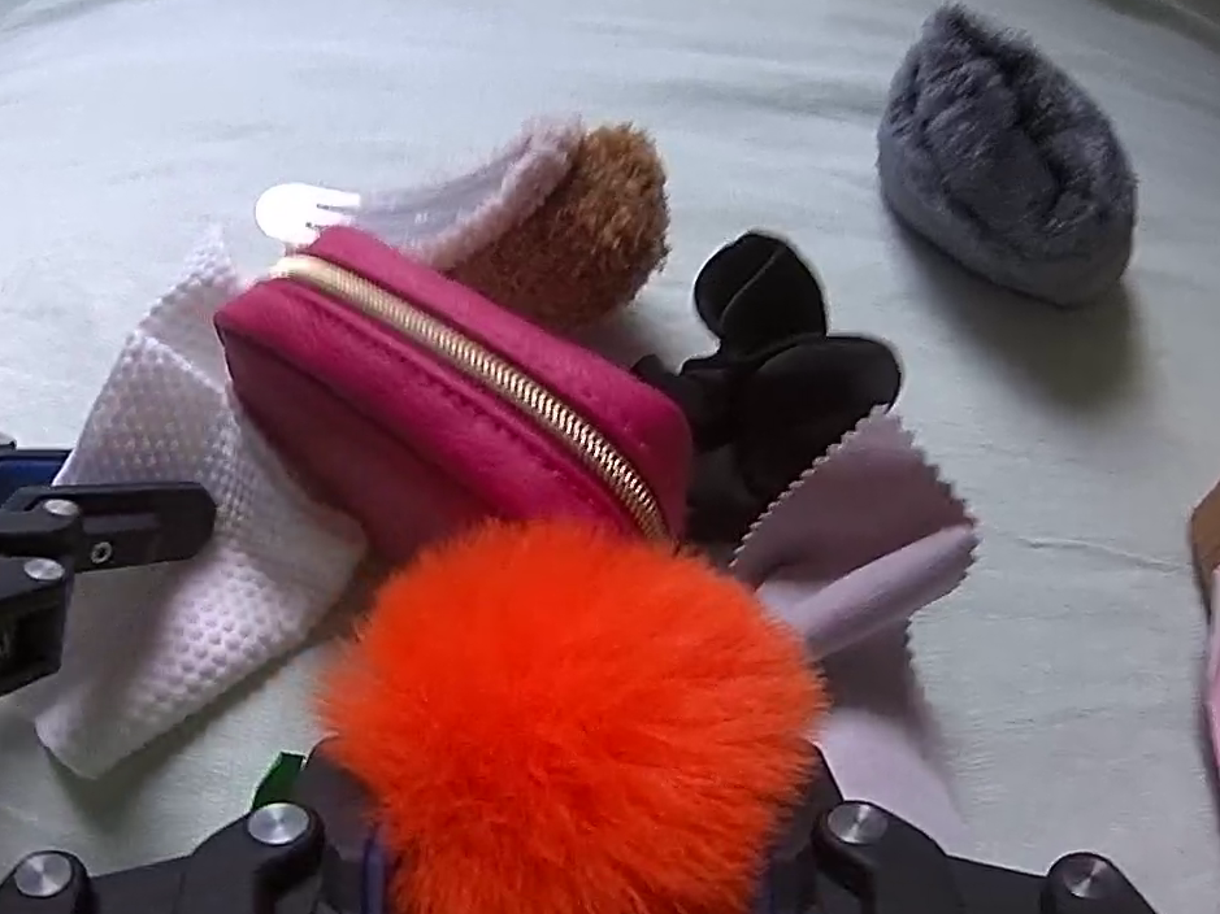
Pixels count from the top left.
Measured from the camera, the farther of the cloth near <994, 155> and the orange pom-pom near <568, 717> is the cloth.
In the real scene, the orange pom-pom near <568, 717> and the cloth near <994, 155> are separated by 7.1 inches, point to point.
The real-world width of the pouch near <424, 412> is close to 2.2 inches.
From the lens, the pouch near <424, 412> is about 5.6 inches away.
